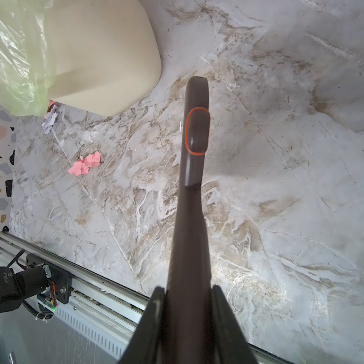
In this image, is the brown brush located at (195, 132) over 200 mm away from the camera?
no
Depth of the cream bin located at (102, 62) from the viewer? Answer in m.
approximately 0.301 m
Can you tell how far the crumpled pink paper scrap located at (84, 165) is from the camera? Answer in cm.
approximately 50.1 cm
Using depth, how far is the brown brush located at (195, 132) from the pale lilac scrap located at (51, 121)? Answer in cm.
approximately 56.5 cm
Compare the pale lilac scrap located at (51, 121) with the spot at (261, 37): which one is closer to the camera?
the spot at (261, 37)
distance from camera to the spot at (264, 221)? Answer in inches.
approximately 11.8 in
